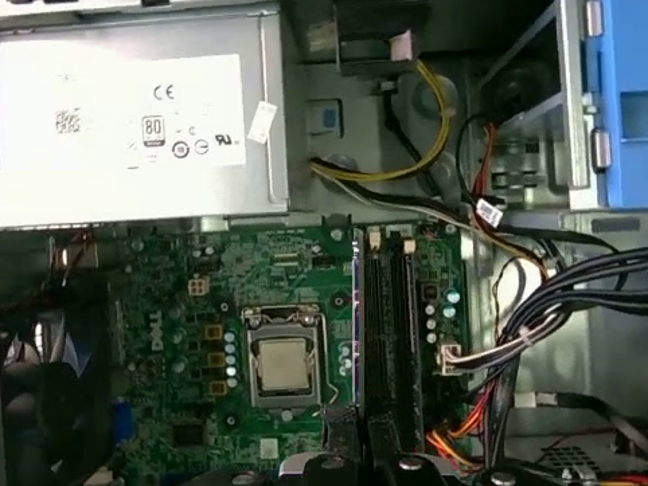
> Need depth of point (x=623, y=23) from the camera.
0.183 m
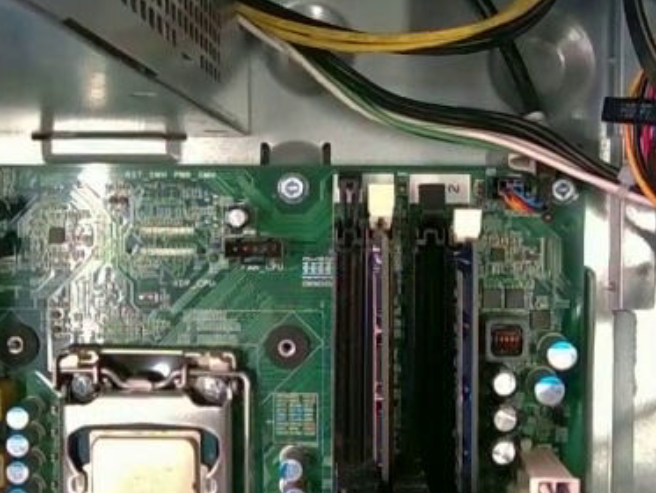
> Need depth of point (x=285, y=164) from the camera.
0.189 m
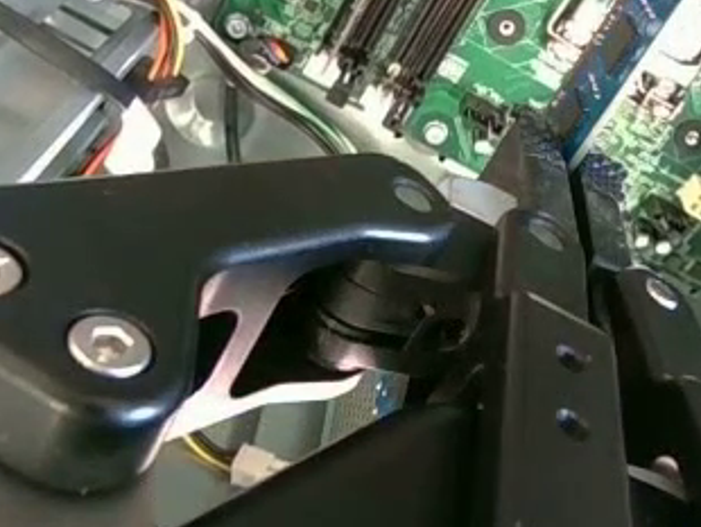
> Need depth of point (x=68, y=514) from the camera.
0.073 m
